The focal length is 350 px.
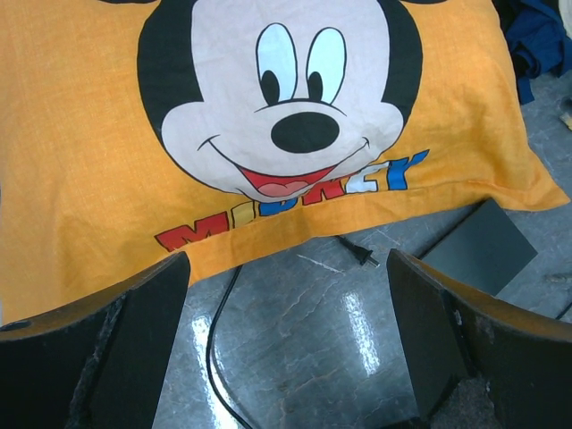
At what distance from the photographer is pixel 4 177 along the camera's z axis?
319 mm

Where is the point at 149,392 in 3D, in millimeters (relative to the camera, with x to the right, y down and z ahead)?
(-45, 56, 110)

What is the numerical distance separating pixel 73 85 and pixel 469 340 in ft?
1.156

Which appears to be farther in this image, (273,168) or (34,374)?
(273,168)

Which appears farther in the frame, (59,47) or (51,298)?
(51,298)

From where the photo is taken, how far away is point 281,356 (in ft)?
1.409

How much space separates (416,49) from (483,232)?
0.861 feet

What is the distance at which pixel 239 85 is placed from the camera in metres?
0.326

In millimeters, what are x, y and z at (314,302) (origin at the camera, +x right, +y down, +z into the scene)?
(29, 111, 448)

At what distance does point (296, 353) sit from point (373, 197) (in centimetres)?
22.4

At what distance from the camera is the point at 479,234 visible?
1.553 feet

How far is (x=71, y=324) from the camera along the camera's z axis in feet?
0.236

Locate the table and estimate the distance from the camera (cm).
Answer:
[288, 259], 45.5 cm

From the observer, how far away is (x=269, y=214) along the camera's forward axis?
44.3 centimetres

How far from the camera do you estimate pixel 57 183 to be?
309 millimetres

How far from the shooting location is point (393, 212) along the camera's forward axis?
47.8cm

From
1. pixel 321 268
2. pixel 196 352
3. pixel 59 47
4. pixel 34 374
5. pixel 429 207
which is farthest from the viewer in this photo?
pixel 429 207

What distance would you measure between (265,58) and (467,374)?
0.315 meters
